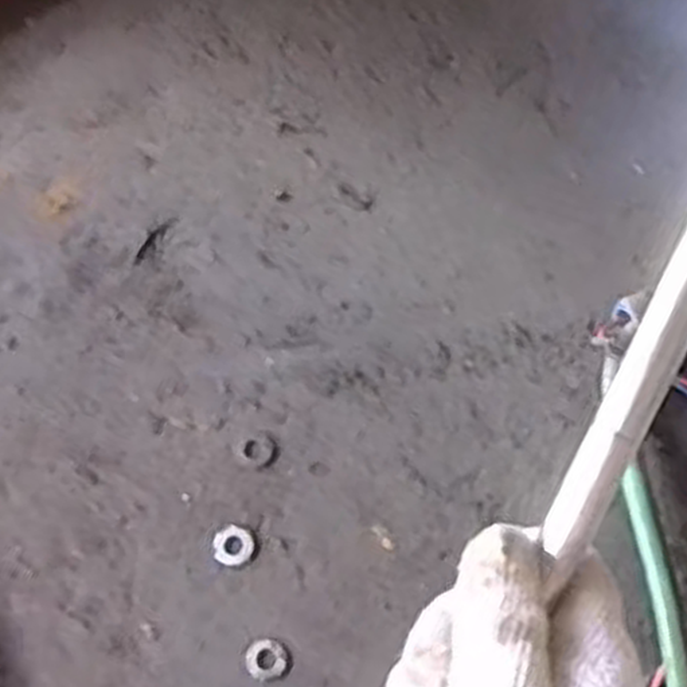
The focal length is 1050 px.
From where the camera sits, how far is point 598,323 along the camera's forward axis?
684 millimetres

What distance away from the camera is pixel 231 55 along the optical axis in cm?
77.2

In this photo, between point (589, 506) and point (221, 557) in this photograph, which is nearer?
point (589, 506)

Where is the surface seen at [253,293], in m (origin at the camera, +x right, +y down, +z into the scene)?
(-0.061, -0.034, 0.712)

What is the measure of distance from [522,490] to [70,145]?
0.397 m

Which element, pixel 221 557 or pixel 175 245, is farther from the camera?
pixel 175 245

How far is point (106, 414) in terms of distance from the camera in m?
0.688

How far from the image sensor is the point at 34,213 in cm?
73.5

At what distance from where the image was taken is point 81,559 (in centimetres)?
65.6

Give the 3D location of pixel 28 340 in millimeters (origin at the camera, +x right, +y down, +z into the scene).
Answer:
(-213, -2, 712)

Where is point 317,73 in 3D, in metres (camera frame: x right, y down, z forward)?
(-0.019, -0.200, 0.770)

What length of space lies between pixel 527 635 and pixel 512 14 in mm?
585

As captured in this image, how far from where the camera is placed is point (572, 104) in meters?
0.763

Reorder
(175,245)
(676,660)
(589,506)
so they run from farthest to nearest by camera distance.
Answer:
(175,245) → (676,660) → (589,506)

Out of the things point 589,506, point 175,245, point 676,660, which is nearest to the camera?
point 589,506

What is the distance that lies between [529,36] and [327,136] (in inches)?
6.77

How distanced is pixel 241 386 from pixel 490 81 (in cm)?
29.2

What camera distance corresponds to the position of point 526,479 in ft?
2.179

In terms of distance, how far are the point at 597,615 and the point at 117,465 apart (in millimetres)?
417

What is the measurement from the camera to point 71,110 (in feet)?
2.497

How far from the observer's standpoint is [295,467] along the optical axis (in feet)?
2.216

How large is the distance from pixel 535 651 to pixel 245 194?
19.33 inches
